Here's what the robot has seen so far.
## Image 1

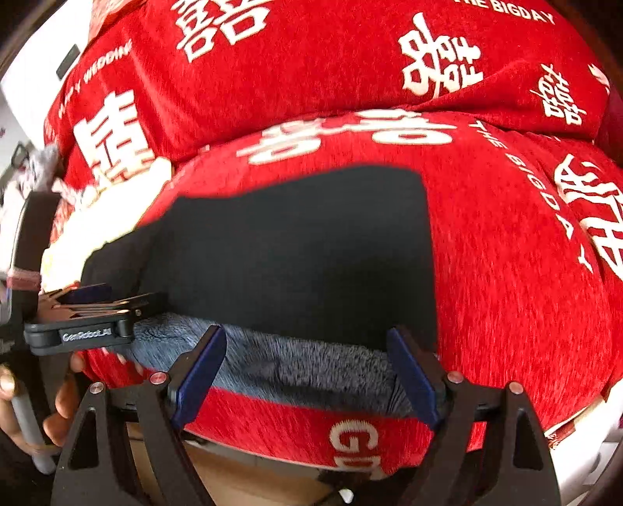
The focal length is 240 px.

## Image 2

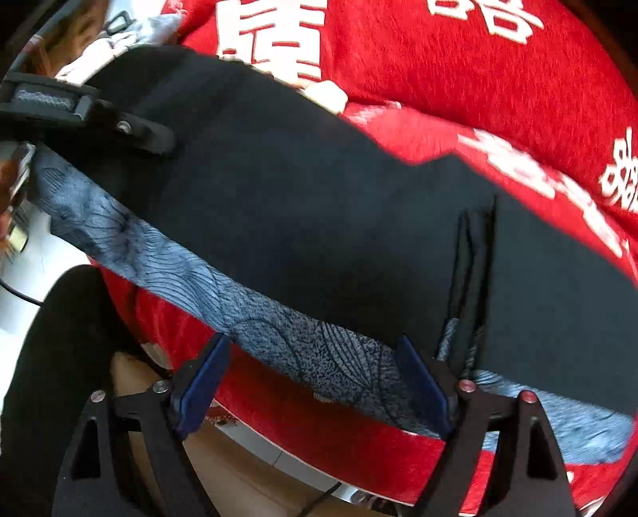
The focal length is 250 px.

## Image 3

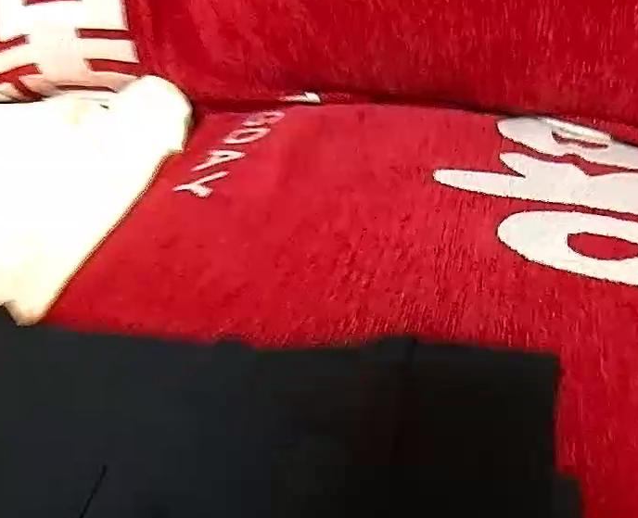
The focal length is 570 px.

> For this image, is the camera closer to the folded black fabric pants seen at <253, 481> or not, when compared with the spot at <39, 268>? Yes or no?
Yes.
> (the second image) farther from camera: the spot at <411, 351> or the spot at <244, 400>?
The spot at <244, 400>.
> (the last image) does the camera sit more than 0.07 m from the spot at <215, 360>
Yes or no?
Yes.
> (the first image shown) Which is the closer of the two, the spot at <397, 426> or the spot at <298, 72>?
The spot at <397, 426>.
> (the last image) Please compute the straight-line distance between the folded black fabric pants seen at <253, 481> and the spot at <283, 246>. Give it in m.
0.185 m.
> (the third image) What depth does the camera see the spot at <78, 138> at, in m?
0.454 m.
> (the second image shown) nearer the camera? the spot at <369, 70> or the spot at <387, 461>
The spot at <387, 461>.
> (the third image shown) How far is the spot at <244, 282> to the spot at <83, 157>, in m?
0.232 m.
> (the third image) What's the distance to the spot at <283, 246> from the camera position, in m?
0.308 m.
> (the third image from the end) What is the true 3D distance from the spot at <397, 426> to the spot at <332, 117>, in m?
0.480 m.
